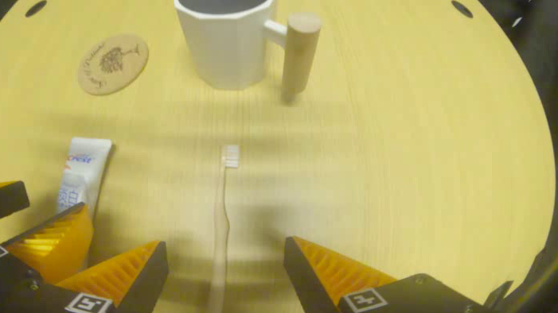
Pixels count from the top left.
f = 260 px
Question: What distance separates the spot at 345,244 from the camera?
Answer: Seen from the camera, the spot at 345,244 lies at a depth of 0.206 m.

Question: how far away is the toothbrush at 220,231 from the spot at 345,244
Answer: Measured in 3D, the distance from the spot at 345,244 to the toothbrush at 220,231 is 0.107 m.

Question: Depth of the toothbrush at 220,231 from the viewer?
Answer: The distance from the camera to the toothbrush at 220,231 is 0.200 m.

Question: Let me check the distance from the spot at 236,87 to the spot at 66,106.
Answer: The spot at 66,106 lies at a distance from the spot at 236,87 of about 0.202 m.

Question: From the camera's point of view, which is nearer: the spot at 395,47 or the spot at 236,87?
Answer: Between the spot at 236,87 and the spot at 395,47, the nearer to the camera turns out to be the spot at 236,87.

